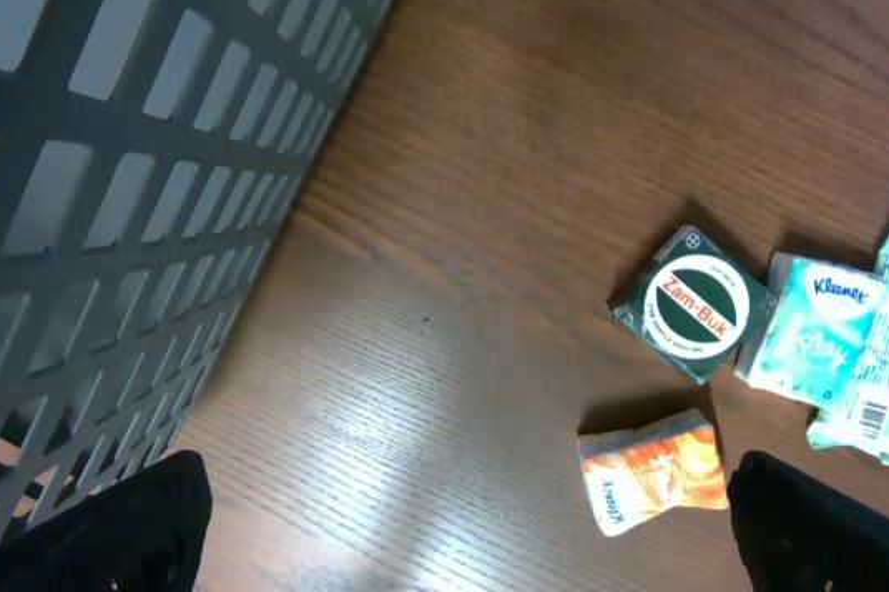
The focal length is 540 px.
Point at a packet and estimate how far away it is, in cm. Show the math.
Pixel: (650, 466)
Edge pixels: (587, 488), (718, 456)
Span in pixels = sqrt((718 - 587)**2 + (488 - 456)**2) = 135 px
Physical span ~ 7.2 cm
Distance from the camera = focal length * physical span / span in pixels = 540 * 7.2 / 135 = 28.8 cm
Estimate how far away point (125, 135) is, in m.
0.13
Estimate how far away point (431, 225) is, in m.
0.32
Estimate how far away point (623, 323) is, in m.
0.32
